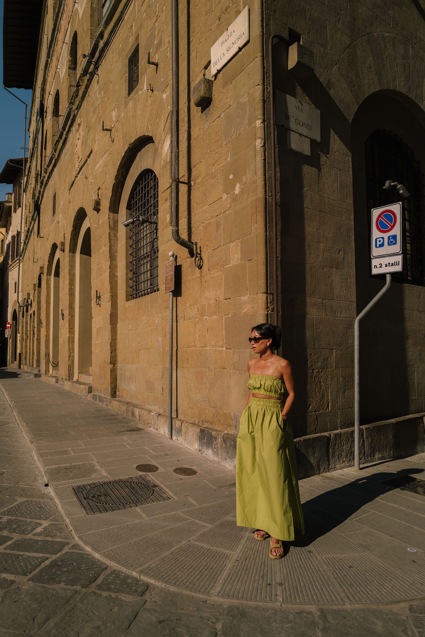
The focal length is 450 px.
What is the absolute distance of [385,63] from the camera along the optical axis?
6.66 meters

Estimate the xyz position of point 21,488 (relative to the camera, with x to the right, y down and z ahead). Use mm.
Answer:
(-1898, 1690, 4492)

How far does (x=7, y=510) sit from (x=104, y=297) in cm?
697

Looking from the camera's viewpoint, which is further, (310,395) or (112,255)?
(112,255)

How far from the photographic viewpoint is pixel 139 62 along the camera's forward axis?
28.3 ft

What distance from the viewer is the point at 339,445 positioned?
202 inches

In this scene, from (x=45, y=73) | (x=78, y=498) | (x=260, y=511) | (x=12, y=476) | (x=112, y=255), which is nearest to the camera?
(x=260, y=511)

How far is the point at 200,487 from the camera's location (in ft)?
14.3

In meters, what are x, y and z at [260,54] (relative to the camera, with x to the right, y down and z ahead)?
(0.54, -2.97, 5.09)

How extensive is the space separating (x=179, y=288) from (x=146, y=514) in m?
3.60

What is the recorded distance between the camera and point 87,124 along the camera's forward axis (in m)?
12.3

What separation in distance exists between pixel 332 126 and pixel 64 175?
12.2 meters

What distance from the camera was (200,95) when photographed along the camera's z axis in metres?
5.94

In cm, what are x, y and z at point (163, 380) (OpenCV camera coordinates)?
(-78, 99, 719)

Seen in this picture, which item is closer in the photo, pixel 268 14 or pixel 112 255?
pixel 268 14

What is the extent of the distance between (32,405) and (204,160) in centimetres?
693

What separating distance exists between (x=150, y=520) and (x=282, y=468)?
3.94 ft

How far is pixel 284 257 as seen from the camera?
5043 millimetres

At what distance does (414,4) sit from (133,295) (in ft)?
23.5

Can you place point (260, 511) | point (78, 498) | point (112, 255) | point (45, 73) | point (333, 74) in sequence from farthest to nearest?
point (45, 73) → point (112, 255) → point (333, 74) → point (78, 498) → point (260, 511)

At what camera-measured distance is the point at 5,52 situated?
2703cm

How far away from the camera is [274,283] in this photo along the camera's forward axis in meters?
4.87

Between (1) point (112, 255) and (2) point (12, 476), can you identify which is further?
(1) point (112, 255)
